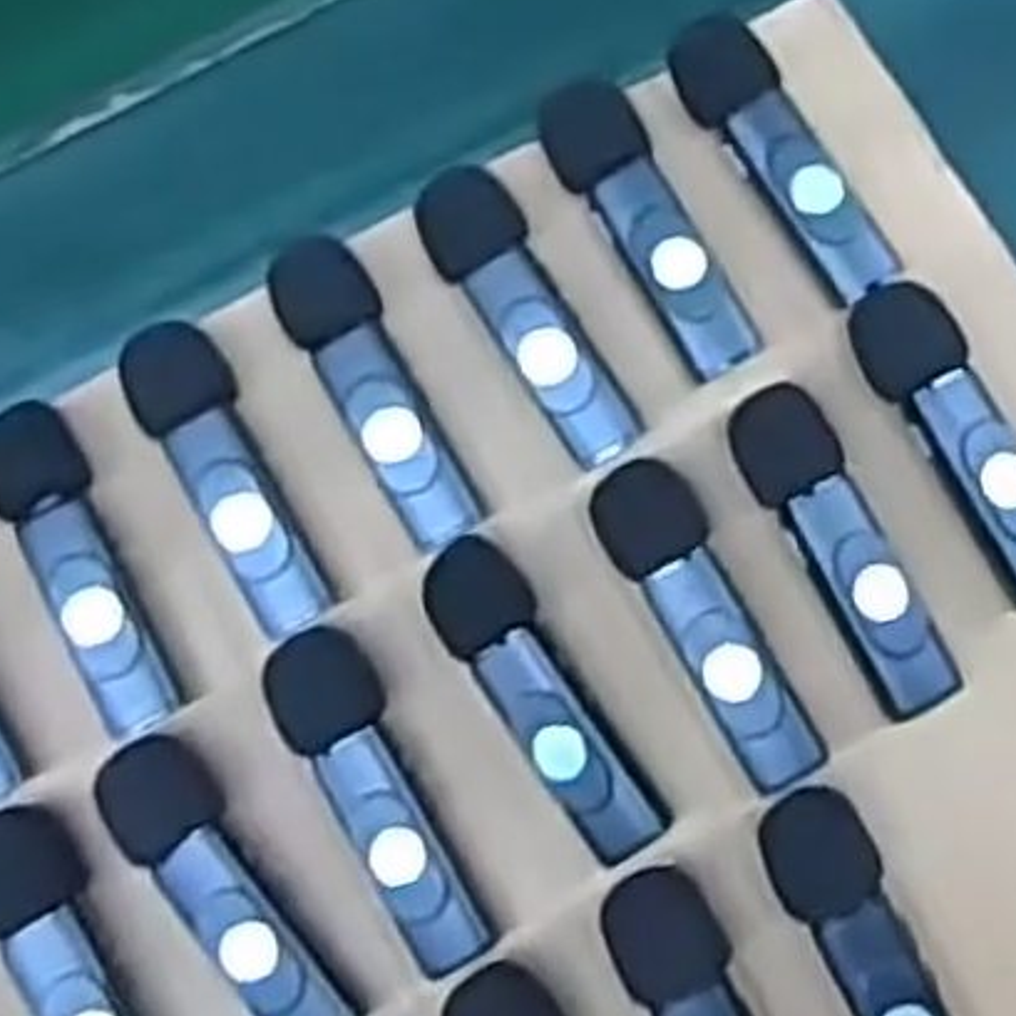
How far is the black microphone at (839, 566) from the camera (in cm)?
31.6
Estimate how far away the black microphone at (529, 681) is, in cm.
31.3
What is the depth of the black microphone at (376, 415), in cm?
32.7
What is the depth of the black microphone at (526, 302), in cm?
33.0
